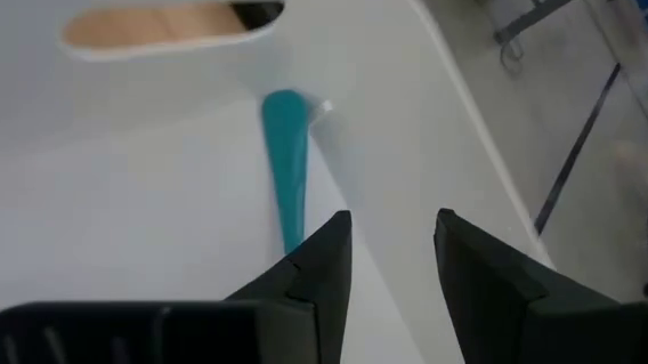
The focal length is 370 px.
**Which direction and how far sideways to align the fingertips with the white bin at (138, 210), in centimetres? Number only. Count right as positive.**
-8.7

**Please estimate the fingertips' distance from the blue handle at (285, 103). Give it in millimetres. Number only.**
82

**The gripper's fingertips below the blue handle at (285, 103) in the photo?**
yes

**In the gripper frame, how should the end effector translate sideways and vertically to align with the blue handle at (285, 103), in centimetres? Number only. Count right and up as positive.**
-4.5, 2.2

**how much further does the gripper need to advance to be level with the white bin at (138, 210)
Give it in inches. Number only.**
0.6

